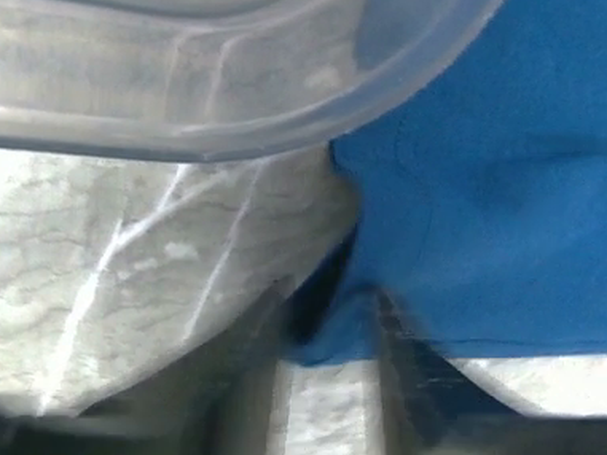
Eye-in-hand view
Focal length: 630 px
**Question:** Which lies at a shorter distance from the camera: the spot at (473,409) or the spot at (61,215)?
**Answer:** The spot at (473,409)

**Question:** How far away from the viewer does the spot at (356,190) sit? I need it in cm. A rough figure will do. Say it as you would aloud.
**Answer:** Eighteen centimetres

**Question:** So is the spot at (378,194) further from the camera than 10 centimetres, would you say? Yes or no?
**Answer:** Yes

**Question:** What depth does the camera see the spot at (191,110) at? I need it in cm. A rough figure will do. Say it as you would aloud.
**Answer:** Sixteen centimetres

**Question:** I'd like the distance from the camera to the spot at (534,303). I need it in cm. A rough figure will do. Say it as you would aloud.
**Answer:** Twenty-one centimetres

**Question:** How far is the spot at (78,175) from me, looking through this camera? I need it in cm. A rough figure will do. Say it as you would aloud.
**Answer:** Sixteen centimetres

